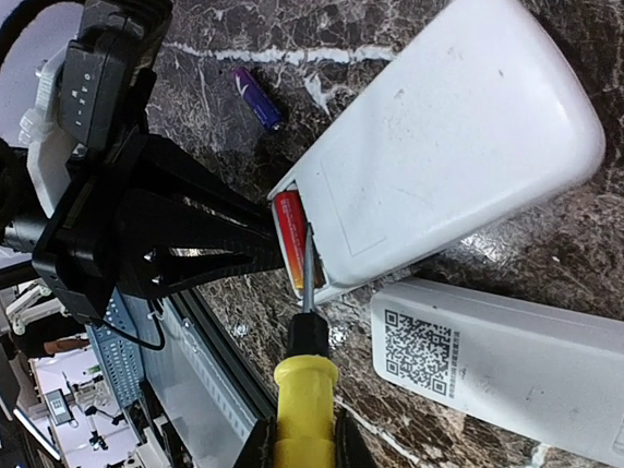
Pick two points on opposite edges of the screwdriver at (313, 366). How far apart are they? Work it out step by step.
True size ≈ 1.7 cm
Edge pixels: (277, 366), (335, 366)
Size in pixels = 335 − 277 = 58 px
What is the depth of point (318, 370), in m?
0.100
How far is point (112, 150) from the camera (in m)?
0.151
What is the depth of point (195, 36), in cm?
21.1
